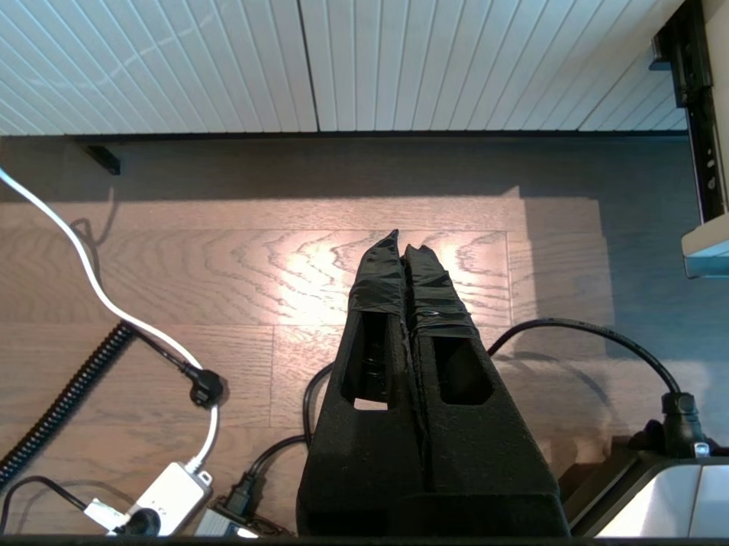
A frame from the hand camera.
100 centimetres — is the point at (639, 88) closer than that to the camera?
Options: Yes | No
Yes
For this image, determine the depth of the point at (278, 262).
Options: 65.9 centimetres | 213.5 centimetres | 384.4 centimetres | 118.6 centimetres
65.9 centimetres
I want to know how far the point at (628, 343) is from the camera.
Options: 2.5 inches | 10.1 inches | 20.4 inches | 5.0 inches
20.4 inches
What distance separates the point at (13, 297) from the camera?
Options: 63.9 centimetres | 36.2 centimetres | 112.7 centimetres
63.9 centimetres
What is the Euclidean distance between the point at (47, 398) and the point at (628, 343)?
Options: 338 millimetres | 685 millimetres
685 millimetres
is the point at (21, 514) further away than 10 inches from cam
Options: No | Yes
Yes
